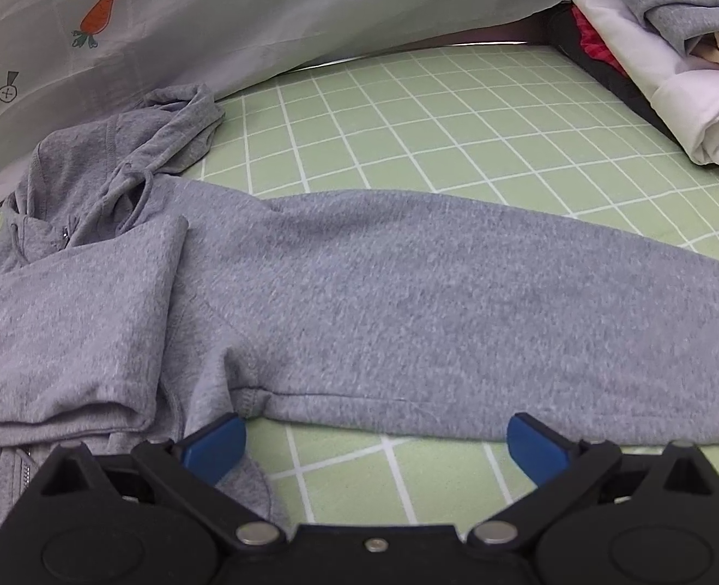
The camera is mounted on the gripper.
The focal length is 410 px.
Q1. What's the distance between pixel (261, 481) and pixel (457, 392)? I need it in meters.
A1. About 0.087 metres.

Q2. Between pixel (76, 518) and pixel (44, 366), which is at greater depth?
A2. That's pixel (44, 366).

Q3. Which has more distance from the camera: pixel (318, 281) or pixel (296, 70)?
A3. Looks like pixel (296, 70).

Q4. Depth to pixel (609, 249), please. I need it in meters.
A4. It's about 0.201 metres away.

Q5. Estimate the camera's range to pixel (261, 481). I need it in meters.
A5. Depth: 0.143 metres.

